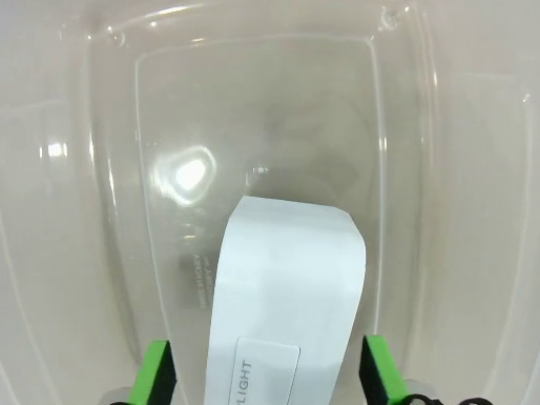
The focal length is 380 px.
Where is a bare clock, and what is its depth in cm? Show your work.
Location: (288, 298)
Opposite edges: (210, 334), (345, 351)
Apparent span = √((345 − 210)² + (351 − 334)²) = 136 px
Physical span ≈ 4.5 cm
Distance from the camera = focal length × physical span ÷ apparent span = 380 × 4.5 ÷ 136 = 12.6 cm
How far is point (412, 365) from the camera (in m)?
0.205
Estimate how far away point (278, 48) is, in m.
0.160
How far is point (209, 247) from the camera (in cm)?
19.3
